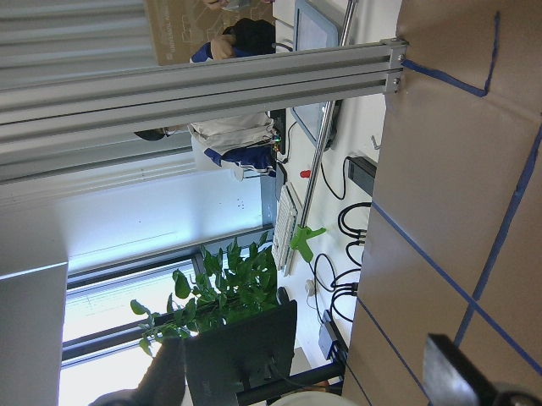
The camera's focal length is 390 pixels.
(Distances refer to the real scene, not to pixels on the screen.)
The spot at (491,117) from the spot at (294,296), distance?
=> About 1219 mm, straight-line.
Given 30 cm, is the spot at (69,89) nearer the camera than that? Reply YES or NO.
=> NO
